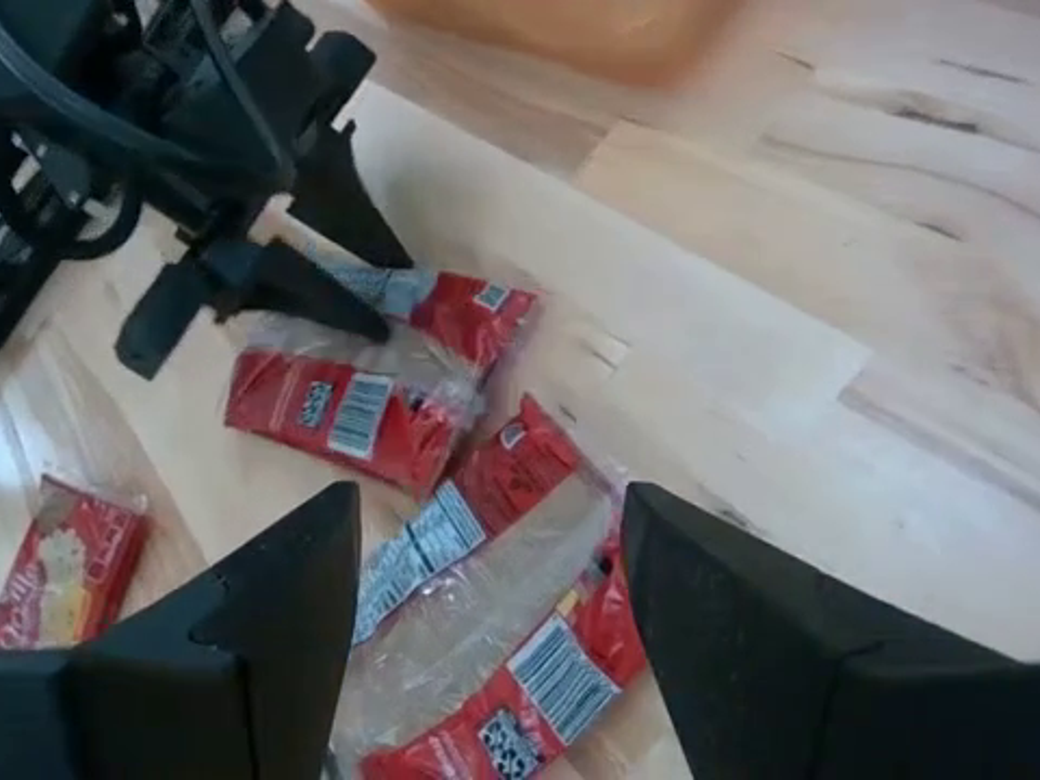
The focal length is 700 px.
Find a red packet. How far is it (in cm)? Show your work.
Pixel: (577, 661)
Endpoints: (503, 668), (571, 743)
Size in the image = √((571 − 503)² + (743 − 668)²) = 101 px
True size ≈ 3.6 cm
Depth = focal length × true size ÷ size in the image = 700 × 3.6 ÷ 101 = 25.0 cm
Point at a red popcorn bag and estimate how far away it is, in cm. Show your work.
Pixel: (369, 404)
Endpoints: (330, 458), (372, 344)
Size in the image = √((372 − 330)² + (458 − 344)²) = 121 px
True size ≈ 6.0 cm
Depth = focal length × true size ÷ size in the image = 700 × 6.0 ÷ 121 = 34.7 cm
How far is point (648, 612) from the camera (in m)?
0.095
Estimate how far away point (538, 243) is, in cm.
33.6
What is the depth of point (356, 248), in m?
0.364
